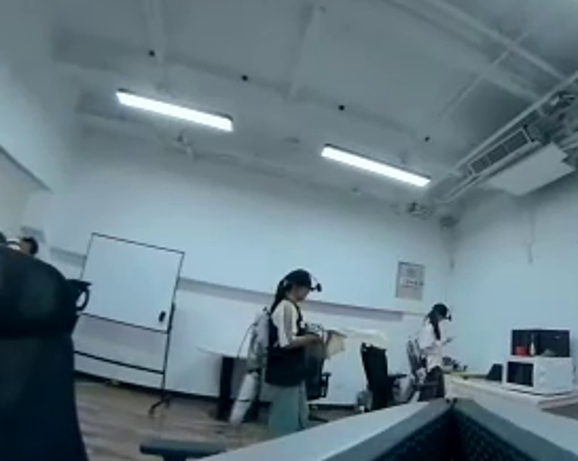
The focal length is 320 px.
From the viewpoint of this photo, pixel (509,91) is two hundred fifty-one centimetres away.
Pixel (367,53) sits two hundred eighty-two centimetres from the camera.
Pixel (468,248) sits four hundred thirty-one centimetres from the camera.
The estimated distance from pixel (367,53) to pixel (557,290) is three hundred ten centimetres.
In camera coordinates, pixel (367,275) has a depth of four hundred sixty-six centimetres.
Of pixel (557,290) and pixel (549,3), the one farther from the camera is pixel (557,290).
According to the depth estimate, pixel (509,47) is one hundred ninety-five centimetres from the camera.
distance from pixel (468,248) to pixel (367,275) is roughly one hundred sixty-three centimetres
